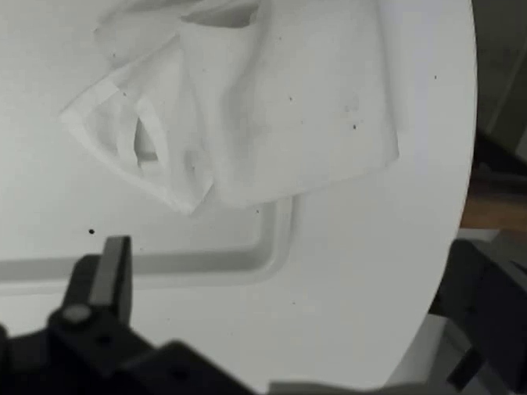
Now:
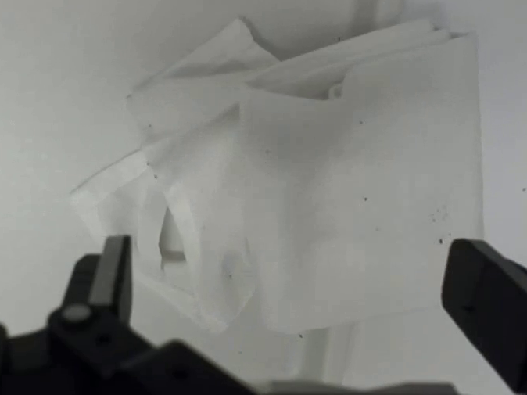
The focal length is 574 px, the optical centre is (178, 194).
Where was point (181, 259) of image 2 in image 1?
[153, 158]
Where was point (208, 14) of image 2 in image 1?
out of view
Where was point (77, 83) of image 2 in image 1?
[54, 21]
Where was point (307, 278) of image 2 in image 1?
[250, 164]
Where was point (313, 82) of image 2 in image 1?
[236, 11]
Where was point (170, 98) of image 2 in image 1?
[128, 30]
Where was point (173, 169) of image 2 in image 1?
[138, 87]
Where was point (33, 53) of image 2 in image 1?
[15, 0]
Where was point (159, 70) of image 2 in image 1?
[120, 4]
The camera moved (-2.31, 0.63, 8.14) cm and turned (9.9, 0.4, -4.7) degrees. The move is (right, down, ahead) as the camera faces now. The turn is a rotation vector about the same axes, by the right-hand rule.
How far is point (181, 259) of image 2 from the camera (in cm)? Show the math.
Same point in image 1: (153, 158)
Lens distortion: small
With the camera's turn undone = (153, 158) rotated by (-9.9, -0.4, 4.7) degrees = (148, 255)
Disparity in x = 148 - 181 = -33 px
Pixels from centre = 148 - 178 = -30 px
Depth = (focal length * move right - pixels from centre * move ahead) / disparity = (574 * (-2.31) - (-30) * 8.14) / (-33) = (-1325.94 - (-244.2)) / (-33) = -1081.74 / (-33) = 32.8 cm
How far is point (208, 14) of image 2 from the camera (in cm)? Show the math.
Same point in image 1: out of view, so can't triangulate
Depth ~ 30.7 cm
